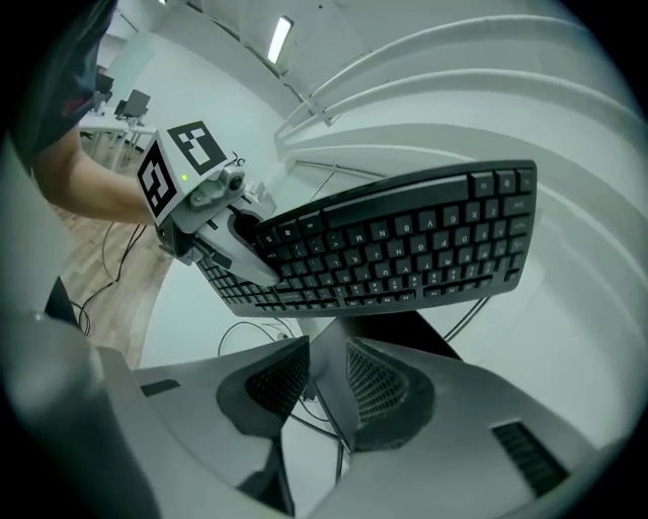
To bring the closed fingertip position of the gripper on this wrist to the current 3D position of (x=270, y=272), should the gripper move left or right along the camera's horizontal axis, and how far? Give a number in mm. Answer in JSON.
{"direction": "left", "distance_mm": 51}

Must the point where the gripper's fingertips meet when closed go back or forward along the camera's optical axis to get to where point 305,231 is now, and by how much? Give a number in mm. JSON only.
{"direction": "forward", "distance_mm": 28}

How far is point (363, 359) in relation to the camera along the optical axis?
0.277 ft

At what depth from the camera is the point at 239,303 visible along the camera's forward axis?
0.727 feet

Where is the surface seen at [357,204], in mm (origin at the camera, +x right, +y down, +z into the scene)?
(25, -43, 111)

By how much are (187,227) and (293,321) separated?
676 millimetres

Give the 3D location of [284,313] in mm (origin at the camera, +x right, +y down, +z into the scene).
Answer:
(-60, 78, 213)

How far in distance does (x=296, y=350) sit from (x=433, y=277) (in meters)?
0.131

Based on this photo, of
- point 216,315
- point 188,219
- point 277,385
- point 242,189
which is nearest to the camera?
point 277,385

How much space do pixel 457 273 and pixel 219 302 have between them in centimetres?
67.3

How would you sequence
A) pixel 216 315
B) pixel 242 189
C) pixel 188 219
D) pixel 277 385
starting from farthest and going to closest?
pixel 216 315 → pixel 242 189 → pixel 188 219 → pixel 277 385

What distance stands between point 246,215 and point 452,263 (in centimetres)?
22.0

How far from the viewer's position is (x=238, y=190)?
0.491 ft

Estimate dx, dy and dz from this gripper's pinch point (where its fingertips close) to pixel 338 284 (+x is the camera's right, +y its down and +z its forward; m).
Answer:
(0.021, -0.028, 0.052)

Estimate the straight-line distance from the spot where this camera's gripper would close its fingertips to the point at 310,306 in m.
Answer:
0.084

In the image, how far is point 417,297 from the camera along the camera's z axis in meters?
0.142

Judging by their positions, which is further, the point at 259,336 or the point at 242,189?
the point at 259,336

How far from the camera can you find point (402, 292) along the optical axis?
144 millimetres

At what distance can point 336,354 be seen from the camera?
366 mm

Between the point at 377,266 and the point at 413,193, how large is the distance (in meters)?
0.067

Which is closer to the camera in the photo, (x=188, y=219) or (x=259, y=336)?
(x=188, y=219)

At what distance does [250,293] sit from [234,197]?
129 mm

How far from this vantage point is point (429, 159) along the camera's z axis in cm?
66.7

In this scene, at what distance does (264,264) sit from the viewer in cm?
15.6

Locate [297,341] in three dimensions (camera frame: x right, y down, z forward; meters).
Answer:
(-0.019, 0.055, 0.097)

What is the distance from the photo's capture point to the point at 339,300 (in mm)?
171

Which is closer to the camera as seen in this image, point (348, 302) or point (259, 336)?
point (348, 302)
